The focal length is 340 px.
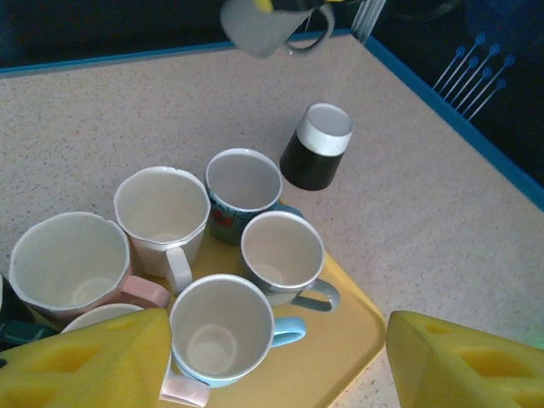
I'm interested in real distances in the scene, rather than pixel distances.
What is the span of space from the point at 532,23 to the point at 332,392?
27.21 inches

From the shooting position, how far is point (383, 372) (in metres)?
0.37

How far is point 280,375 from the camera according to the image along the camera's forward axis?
34.3cm

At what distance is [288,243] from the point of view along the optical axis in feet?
1.15

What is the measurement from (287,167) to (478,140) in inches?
18.23

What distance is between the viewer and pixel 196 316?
1.056 feet

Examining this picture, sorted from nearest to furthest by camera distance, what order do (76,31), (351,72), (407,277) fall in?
(407,277) → (76,31) → (351,72)

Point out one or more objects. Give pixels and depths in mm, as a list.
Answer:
- light blue mug [224, 329]: 346 mm
- yellow tray [342, 343]: 376 mm

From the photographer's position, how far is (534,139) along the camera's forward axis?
2.080 ft

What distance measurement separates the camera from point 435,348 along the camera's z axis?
0.223 feet

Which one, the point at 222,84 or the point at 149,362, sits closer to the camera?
the point at 149,362

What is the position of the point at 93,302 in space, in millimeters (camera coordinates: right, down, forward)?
(-130, 72, 244)

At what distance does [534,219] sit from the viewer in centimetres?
57.8

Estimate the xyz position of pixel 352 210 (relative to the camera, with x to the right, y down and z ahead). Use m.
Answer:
(0.119, 0.010, 0.497)

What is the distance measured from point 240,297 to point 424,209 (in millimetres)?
367

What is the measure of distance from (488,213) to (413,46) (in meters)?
0.45

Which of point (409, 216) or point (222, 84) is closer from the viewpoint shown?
point (409, 216)

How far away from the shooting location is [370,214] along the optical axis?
501 millimetres
